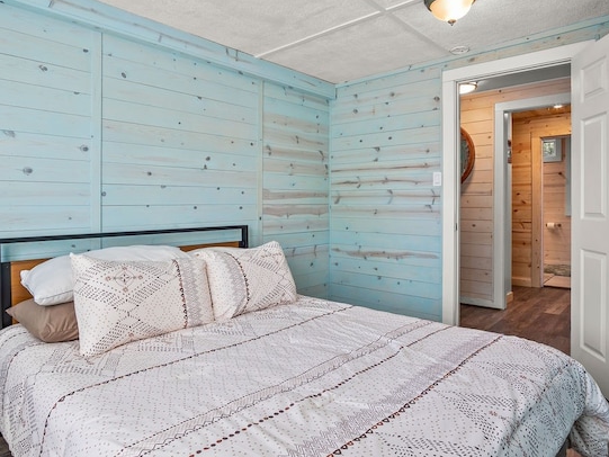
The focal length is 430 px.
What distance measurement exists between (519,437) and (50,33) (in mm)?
2796

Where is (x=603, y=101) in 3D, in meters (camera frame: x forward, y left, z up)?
(2.34, -1.69, 0.71)

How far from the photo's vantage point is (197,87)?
2.96 m

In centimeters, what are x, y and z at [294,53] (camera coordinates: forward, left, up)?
(312, 7, 127)

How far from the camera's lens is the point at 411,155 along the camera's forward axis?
344 cm

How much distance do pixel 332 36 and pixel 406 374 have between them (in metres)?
2.21

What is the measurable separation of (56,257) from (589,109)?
313 cm

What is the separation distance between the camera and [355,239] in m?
3.86

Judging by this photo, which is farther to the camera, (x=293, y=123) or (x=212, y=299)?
(x=293, y=123)

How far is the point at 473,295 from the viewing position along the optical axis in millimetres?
4869

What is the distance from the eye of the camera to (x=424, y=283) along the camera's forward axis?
3.40 meters

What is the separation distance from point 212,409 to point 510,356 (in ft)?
3.74

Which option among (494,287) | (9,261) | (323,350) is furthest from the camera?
(494,287)

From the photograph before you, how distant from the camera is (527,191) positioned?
19.0 ft

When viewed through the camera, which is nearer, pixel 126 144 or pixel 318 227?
pixel 126 144

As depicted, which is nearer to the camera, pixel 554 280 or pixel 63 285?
pixel 63 285

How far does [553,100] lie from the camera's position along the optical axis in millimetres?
4273

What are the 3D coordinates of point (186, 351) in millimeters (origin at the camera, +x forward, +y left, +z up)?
(1802, 489, -513)

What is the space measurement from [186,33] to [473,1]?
1.73m

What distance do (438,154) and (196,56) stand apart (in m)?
1.89

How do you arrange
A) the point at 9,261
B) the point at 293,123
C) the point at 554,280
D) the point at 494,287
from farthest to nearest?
the point at 554,280
the point at 494,287
the point at 293,123
the point at 9,261

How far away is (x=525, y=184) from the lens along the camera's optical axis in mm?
5831

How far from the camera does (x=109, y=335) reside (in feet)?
5.93
